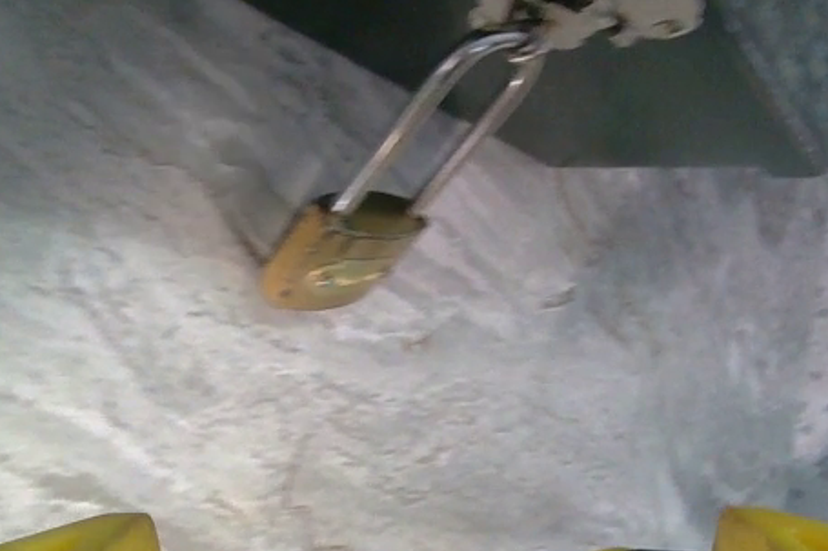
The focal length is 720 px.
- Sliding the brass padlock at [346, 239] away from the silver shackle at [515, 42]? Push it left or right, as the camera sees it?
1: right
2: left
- 2
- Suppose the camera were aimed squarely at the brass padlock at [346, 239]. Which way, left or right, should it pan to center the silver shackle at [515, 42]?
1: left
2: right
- 2
